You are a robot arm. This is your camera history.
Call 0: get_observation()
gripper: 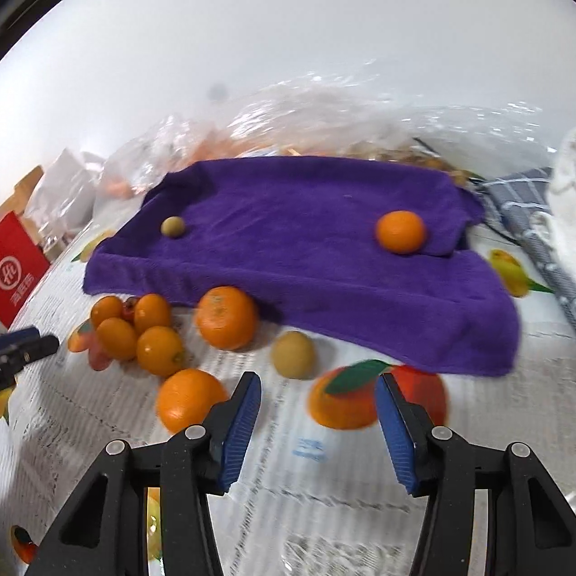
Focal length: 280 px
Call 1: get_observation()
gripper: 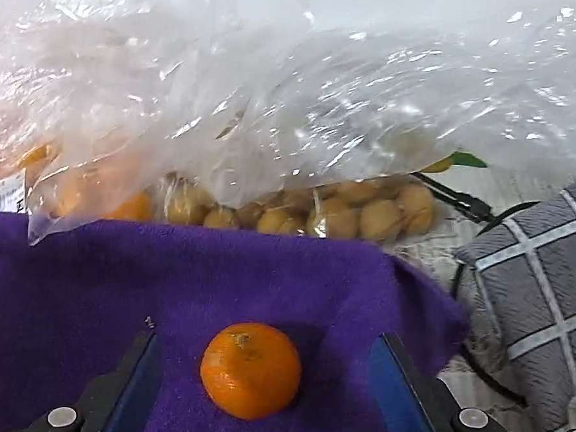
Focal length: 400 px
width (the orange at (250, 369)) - 4.1 cm
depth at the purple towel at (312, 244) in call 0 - 23.8 cm
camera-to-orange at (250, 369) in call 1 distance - 14.7 cm
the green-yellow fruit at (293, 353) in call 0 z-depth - 15.4 cm
